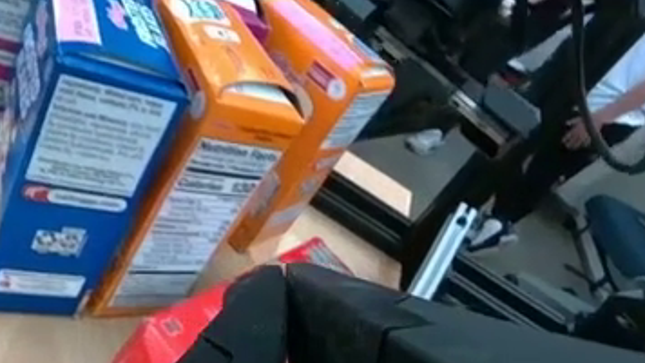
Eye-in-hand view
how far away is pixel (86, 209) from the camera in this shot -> About 19.6 cm.
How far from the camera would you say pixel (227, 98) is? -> That's 19.1 cm.
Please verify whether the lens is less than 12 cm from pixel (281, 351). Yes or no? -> yes
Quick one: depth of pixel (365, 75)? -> Approximately 24.8 cm.
